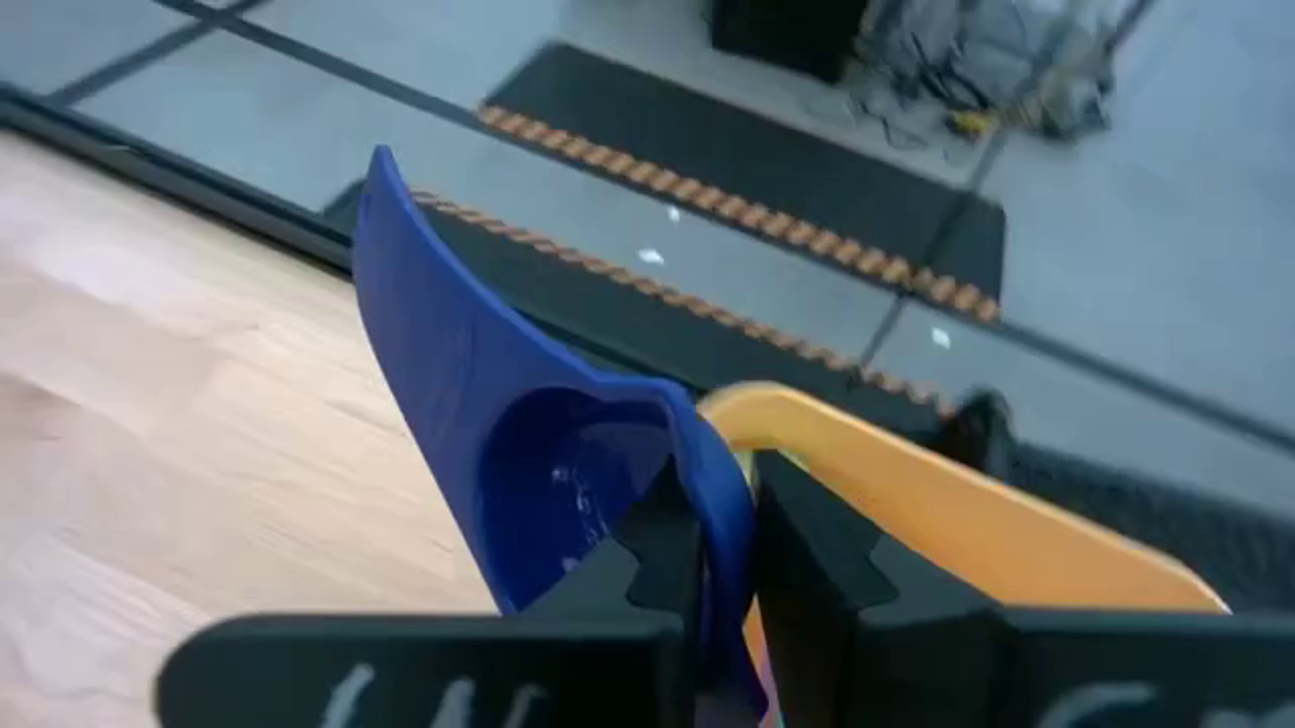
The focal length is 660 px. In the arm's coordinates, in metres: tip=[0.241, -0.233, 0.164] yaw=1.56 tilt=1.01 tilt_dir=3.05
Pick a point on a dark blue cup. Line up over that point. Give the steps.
Dark blue cup: pixel (539, 486)
Where the gripper would land: (617, 690)
Gap right in the picture ≈ -0.029 m
Gap up in the picture ≈ 0.001 m
Picture right, in the arm's axes = (cos(yaw), sin(yaw)) = (cos(1.56), sin(1.56)) = (0.011, 1.000)
Picture up, in the arm's axes = (-sin(yaw), cos(yaw)) = (-1.000, 0.011)
Move = gap right * picture right + gap up * picture up = -0.029 * (0.011, 1.000) + 0.001 * (-1.000, 0.011) = (-0.001, -0.029) m
Goal = tip + move = (0.241, -0.233) + (-0.001, -0.029) = (0.240, -0.262) m
Distance to move = sqrt((-0.001)^2 + (-0.029)^2) = 0.029 m
Lined up before the move (within 0.02 m)? 0.029 >= 0.02, so no
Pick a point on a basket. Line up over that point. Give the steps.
Basket: pixel (972, 514)
Where the gripper would land: (617, 690)
Gap right in the picture ≈ 0.123 m
Gap up in the picture ≈ 0.050 m
Picture right, in the arm's axes = (cos(yaw), sin(yaw)) = (cos(1.56), sin(1.56)) = (0.011, 1.000)
Picture up, in the arm's axes = (-sin(yaw), cos(yaw)) = (-1.000, 0.011)
Move = gap right * picture right + gap up * picture up = 0.123 * (0.011, 1.000) + 0.050 * (-1.000, 0.011) = (-0.049, 0.124) m
Goal = tip + move = (0.241, -0.233) + (-0.049, 0.124) = (0.192, -0.109) m
Distance to move = sqrt((-0.049)^2 + 0.124^2) = 0.133 m
Lined up before the move (within 0.02 m)? 0.133 >= 0.02, so no
